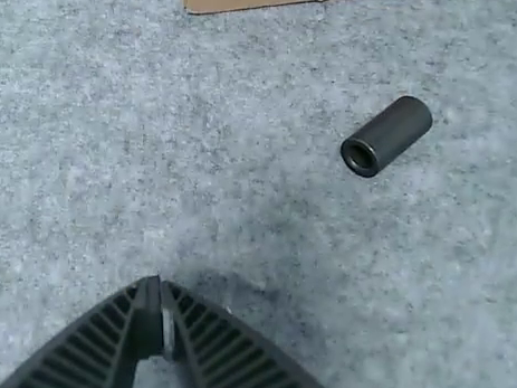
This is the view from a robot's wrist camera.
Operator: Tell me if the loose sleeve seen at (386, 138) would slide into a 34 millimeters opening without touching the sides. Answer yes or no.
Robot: Yes
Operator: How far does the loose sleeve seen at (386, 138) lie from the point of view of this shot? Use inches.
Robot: I'd say 7.6 inches.
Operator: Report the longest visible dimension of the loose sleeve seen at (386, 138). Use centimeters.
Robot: around 3.8 centimeters
